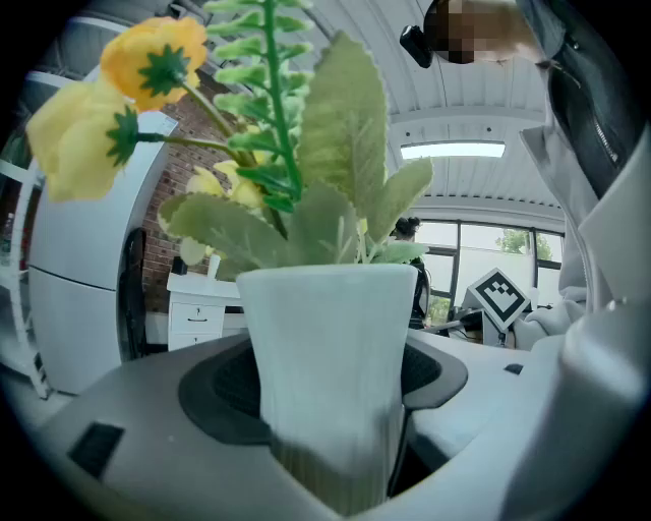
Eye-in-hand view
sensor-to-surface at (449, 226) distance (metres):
2.71
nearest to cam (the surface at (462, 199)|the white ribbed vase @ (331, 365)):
white ribbed vase @ (331, 365)
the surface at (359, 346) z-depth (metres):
0.06
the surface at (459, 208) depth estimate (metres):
2.34
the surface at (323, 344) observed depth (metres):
0.06
